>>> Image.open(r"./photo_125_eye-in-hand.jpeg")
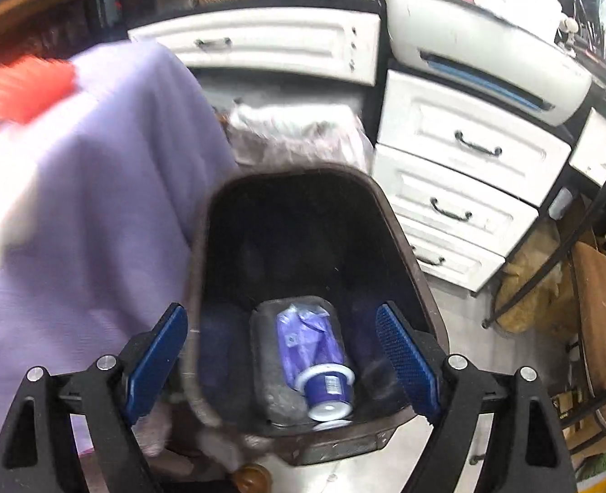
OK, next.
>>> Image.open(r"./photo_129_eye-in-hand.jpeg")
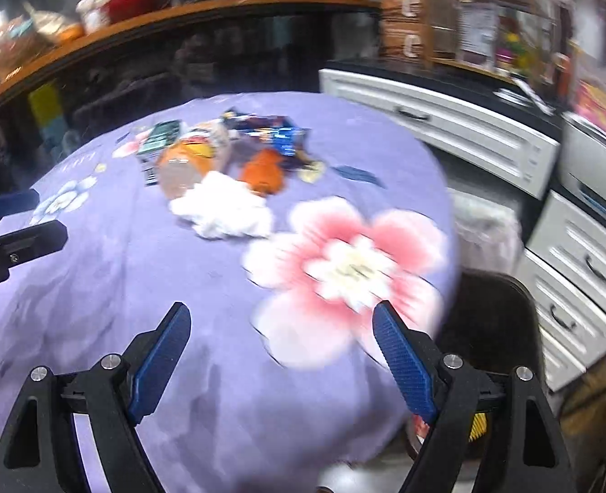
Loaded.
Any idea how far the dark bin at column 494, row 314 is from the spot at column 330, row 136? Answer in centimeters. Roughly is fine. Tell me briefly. Estimated: 41 centimeters.
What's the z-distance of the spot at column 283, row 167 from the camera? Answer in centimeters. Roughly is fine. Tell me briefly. Approximately 29 centimeters.
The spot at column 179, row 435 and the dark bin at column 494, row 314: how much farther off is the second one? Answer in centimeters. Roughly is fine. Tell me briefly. 29 centimeters behind.
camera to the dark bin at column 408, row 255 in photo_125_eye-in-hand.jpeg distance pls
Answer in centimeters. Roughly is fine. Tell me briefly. Approximately 26 centimeters.
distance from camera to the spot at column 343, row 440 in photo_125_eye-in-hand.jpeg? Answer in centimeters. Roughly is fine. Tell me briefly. The camera is 16 centimeters from the spot at column 343, row 440 in photo_125_eye-in-hand.jpeg.
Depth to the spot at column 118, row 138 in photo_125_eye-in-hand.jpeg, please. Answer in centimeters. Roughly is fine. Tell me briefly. Looks like 12 centimeters.
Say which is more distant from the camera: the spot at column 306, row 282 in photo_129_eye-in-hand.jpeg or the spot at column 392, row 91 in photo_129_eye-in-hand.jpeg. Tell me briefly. The more distant is the spot at column 392, row 91 in photo_129_eye-in-hand.jpeg.
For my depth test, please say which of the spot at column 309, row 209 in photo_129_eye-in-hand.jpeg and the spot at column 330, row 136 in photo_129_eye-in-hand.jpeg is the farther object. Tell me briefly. My answer is the spot at column 330, row 136 in photo_129_eye-in-hand.jpeg.
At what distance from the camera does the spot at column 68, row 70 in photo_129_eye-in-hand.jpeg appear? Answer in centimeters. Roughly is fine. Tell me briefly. About 86 centimeters.
